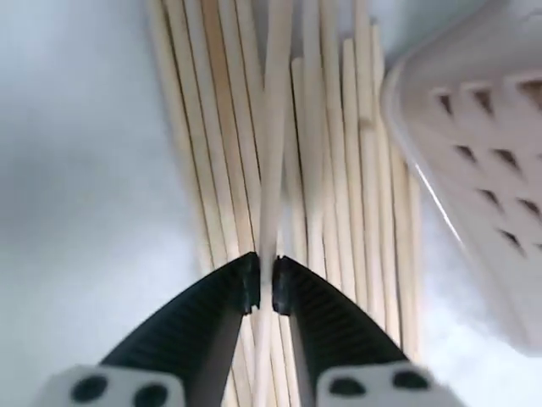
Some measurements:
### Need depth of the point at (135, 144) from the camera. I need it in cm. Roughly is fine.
14

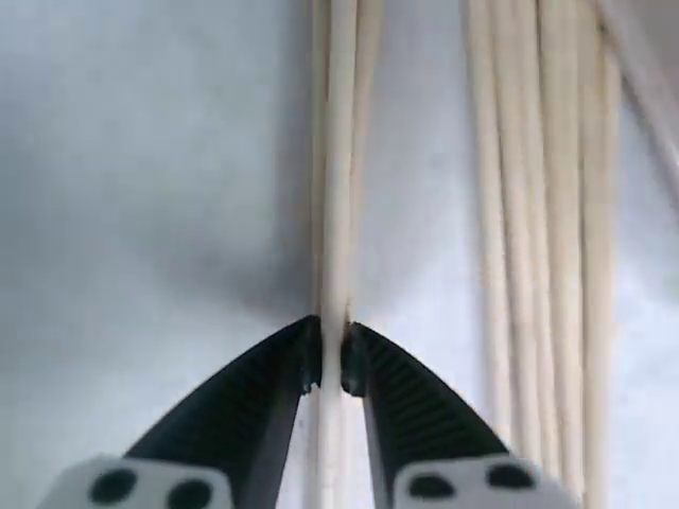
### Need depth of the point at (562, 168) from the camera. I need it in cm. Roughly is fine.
13

